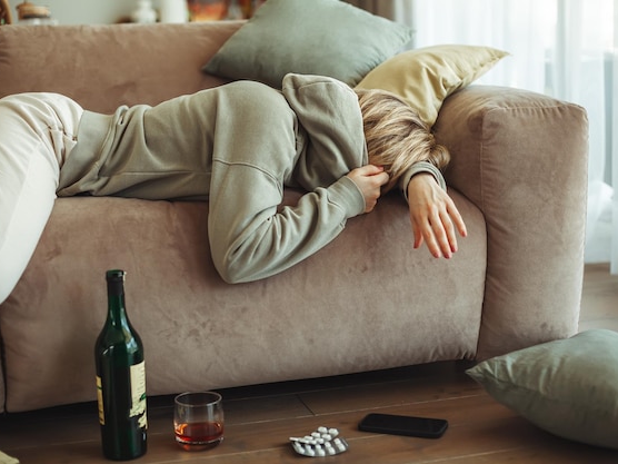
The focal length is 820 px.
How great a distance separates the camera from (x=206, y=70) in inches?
88.6

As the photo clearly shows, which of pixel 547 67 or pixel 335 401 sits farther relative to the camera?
pixel 547 67

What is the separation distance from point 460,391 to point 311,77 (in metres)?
0.73

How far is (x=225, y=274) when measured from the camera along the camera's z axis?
152 cm

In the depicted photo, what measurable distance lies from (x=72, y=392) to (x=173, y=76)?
1020 millimetres

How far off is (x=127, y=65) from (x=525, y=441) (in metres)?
1.41

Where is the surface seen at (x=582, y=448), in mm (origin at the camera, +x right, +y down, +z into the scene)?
(487, 385, 1459)

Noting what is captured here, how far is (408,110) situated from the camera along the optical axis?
173cm

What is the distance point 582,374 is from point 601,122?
1567 millimetres

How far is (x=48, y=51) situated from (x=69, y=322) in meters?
0.98

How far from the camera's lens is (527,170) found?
172cm

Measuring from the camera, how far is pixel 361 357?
65.7 inches

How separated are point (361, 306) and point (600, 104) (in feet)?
5.17

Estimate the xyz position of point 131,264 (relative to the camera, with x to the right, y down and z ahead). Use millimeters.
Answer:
(-331, 60, 1521)

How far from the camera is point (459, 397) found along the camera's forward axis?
170 centimetres

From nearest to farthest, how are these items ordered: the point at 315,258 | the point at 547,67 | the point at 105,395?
1. the point at 105,395
2. the point at 315,258
3. the point at 547,67

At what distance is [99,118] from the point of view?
1728 millimetres

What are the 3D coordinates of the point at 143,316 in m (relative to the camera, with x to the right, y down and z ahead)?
(-0.31, 0.16, 1.53)

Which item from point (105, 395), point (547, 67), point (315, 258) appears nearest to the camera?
point (105, 395)

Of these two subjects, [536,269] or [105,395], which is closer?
[105,395]

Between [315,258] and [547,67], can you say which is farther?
[547,67]

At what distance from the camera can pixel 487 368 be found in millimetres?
1538

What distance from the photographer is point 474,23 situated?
3163 mm
